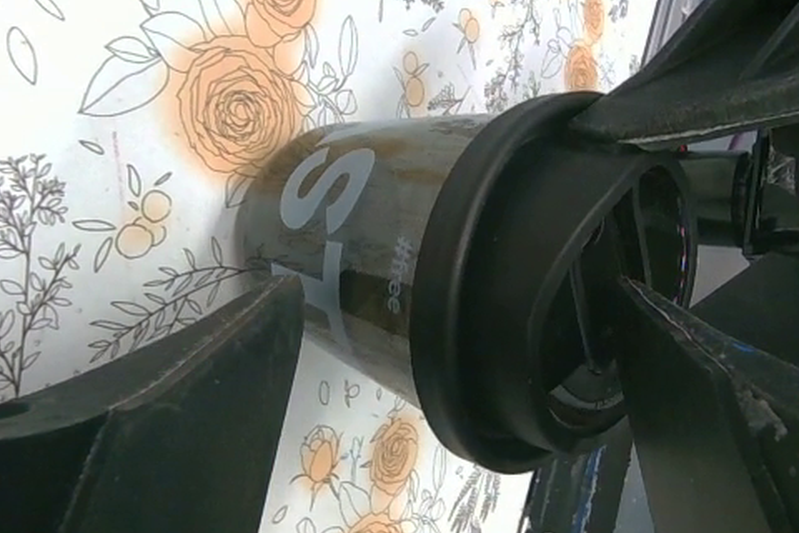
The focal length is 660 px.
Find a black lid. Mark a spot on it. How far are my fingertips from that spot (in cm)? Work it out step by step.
Where the fingertips would meet: pixel (455, 293), depth ≈ 14.9 cm
Black lid: pixel (546, 212), depth ≈ 12.3 cm
Ahead = object depth − fingertip depth = 12.3 − 14.9 = -2.6 cm
Right of the fingertips ≈ 1.7 cm
Down from the fingertips ≈ -1.8 cm
Total distance = √(ahead² + right² + down²) = √((-2.6)² + 1.7² + (-1.8)²) = 3.6 cm
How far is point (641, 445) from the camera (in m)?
0.125
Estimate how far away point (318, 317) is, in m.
0.159
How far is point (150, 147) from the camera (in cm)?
16.9
